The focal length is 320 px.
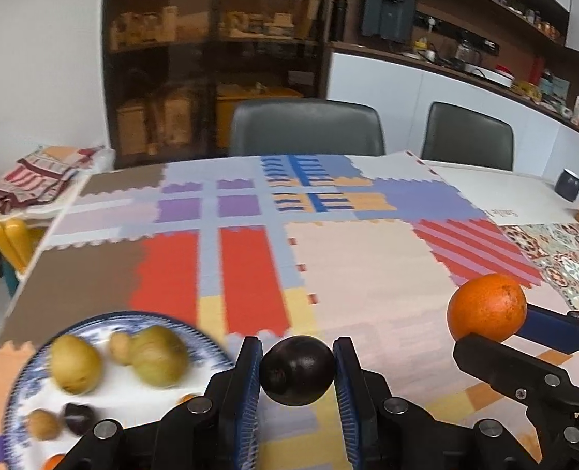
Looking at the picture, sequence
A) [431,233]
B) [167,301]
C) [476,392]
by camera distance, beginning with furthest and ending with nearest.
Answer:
[431,233] > [167,301] > [476,392]

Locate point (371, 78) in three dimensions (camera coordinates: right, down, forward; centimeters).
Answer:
(30.4, -59.9, 107.3)

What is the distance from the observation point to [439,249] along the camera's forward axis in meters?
0.414

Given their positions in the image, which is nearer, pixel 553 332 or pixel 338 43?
pixel 553 332

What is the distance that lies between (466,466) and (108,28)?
4.449 ft

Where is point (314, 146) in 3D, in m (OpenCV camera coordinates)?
(0.056, -0.202, 0.699)

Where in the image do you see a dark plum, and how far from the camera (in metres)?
[298,370], 0.100 metres

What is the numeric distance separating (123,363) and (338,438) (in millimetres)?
183

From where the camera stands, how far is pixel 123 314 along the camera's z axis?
261mm

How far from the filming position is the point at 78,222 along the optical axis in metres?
0.407

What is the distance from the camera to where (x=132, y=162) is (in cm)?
119.6

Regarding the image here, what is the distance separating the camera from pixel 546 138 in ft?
4.531

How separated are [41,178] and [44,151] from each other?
277 mm

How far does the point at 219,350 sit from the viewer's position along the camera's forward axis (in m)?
0.242

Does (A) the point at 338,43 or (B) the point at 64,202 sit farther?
(A) the point at 338,43

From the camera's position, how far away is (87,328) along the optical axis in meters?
0.243

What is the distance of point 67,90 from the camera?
112.8cm

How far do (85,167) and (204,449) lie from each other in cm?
135.1
